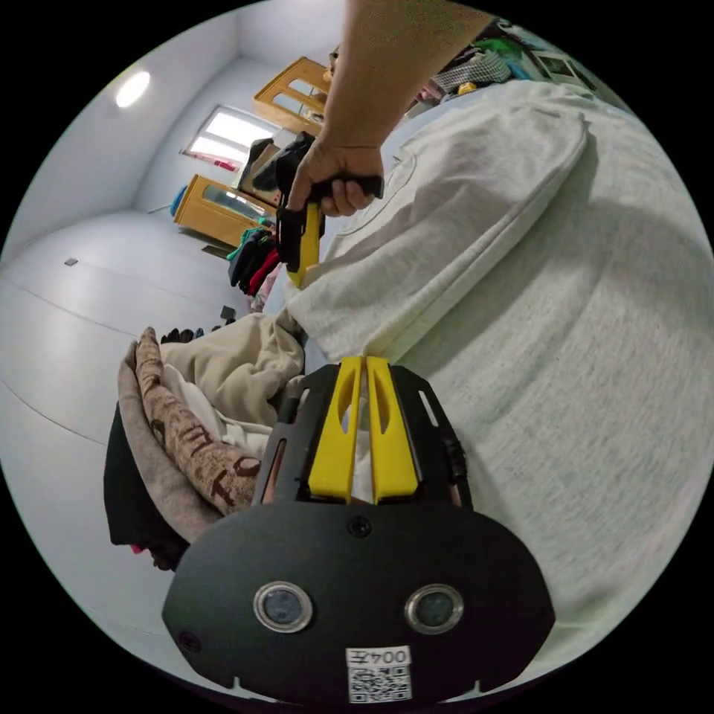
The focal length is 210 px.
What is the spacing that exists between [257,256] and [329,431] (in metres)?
1.440

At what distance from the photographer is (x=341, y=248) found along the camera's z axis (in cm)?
34.8

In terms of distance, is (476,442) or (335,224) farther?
(335,224)

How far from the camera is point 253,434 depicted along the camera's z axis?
0.218 metres

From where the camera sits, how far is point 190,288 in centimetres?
112.6

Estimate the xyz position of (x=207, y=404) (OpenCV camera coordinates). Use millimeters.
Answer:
(-192, 53, 224)

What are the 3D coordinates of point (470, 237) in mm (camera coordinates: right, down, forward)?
(91, -102, 138)

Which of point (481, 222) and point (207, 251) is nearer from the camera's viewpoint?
point (481, 222)

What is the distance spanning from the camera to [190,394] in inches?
8.92

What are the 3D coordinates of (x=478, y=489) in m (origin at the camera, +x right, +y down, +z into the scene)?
(0.079, 0.081, 0.109)

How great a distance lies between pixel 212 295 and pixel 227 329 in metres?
1.225

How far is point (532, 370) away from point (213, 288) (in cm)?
181.0

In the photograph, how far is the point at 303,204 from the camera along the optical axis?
0.176m

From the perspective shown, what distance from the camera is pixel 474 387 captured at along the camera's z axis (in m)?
0.131

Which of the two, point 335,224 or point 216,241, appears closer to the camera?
point 335,224

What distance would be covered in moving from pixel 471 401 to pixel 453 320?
65 mm

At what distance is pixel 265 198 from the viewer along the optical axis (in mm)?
1882

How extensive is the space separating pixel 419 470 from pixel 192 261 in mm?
2191

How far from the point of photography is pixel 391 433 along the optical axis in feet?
0.256

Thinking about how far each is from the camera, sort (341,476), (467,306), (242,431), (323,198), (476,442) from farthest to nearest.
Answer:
(242,431) > (323,198) > (467,306) > (476,442) > (341,476)

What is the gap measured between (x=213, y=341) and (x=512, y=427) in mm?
420

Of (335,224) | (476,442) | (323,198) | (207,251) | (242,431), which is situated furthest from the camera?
(207,251)

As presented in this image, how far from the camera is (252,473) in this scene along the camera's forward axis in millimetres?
141
